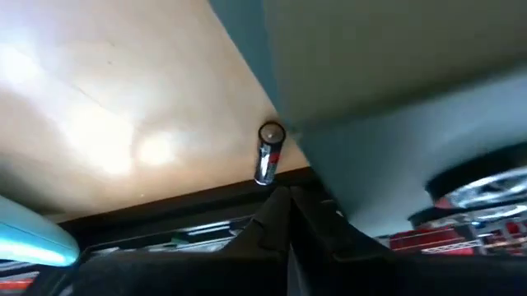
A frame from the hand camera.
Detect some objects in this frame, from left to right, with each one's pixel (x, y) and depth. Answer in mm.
light blue cylindrical object: [25, 235]; 110 mm
battery: [272, 136]; 106 mm

